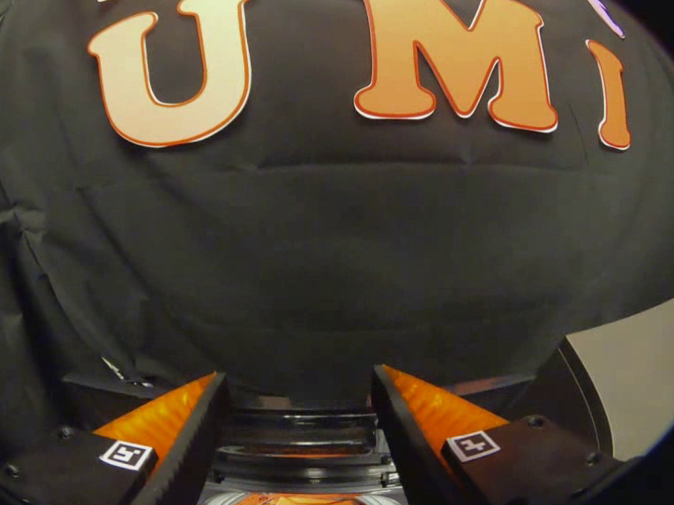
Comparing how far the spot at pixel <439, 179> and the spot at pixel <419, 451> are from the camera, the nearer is the spot at pixel <419, 451>.
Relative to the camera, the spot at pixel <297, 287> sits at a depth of 58 centimetres.
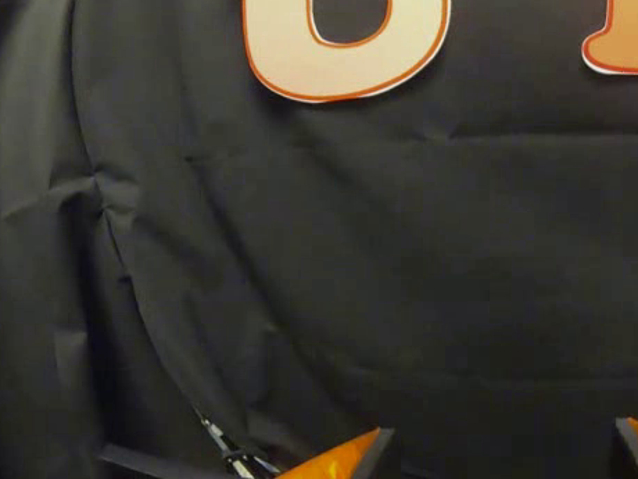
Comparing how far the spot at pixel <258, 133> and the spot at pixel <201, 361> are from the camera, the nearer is the spot at pixel <258, 133>.
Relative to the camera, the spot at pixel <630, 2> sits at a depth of 34 centimetres.
